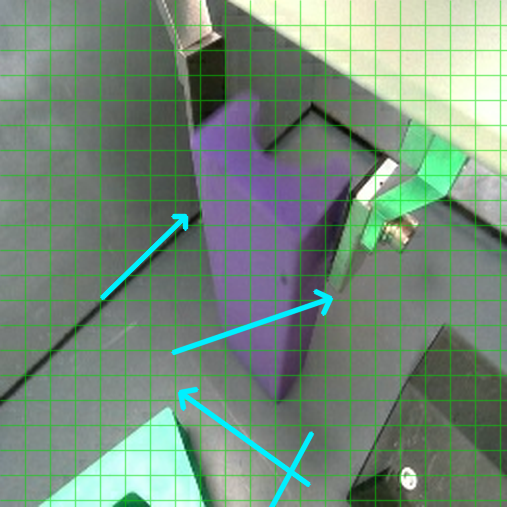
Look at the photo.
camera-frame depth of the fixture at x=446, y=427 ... 20.9cm
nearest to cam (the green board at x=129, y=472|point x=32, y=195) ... the green board at x=129, y=472
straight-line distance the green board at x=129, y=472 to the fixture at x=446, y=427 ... 20.3cm
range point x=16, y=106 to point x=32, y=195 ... 4.9cm
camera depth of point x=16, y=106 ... 22.4cm
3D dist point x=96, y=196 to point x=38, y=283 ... 6.6cm
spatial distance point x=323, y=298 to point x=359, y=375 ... 5.4cm
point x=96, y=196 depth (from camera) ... 25.3cm
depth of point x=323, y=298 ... 26.3cm
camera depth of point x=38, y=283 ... 23.5cm
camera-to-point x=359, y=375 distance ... 23.3cm
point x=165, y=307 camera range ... 26.3cm
